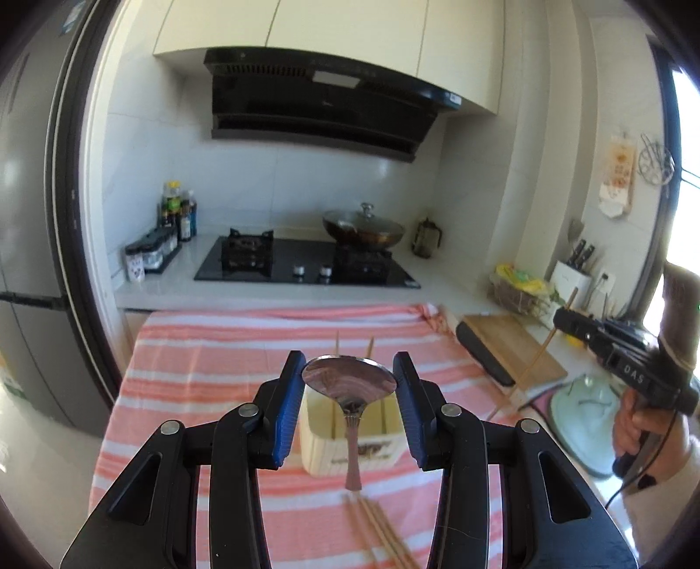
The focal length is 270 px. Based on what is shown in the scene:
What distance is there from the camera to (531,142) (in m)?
0.740

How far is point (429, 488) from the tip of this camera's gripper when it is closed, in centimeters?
38.6

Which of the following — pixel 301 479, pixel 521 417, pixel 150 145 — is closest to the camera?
pixel 301 479

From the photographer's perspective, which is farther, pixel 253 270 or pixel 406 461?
pixel 253 270

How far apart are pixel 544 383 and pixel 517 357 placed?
4.17 inches

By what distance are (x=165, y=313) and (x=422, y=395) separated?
2.377 ft

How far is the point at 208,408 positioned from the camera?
41.1 cm

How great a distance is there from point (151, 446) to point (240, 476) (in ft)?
0.106

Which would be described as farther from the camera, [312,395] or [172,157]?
[172,157]

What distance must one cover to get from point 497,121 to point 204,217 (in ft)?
4.257

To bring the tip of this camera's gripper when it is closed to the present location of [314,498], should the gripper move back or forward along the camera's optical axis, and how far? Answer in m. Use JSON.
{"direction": "forward", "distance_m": 0.180}

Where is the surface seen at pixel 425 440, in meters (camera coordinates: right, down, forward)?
(0.023, 0.044, 0.069)

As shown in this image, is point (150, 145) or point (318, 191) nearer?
point (150, 145)

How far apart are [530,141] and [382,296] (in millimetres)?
833

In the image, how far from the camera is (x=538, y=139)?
2.427ft

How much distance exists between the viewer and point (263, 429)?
0.235 ft

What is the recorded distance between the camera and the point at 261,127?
2.876 ft

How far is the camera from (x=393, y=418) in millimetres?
379

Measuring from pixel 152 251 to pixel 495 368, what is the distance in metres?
1.019

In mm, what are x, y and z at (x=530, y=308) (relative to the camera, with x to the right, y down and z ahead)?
(686, 69, 843)

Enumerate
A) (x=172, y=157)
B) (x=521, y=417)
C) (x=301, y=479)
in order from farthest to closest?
(x=172, y=157) → (x=521, y=417) → (x=301, y=479)

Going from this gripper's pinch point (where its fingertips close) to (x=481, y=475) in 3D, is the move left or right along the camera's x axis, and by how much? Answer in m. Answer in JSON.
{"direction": "right", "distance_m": 0.034}

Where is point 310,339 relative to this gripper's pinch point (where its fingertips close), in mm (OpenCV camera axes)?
(-92, 87, 525)

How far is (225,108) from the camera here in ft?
2.476

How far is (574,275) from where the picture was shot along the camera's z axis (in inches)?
27.49

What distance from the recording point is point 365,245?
2.971 ft

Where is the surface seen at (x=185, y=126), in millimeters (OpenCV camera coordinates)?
(-691, -696, 841)
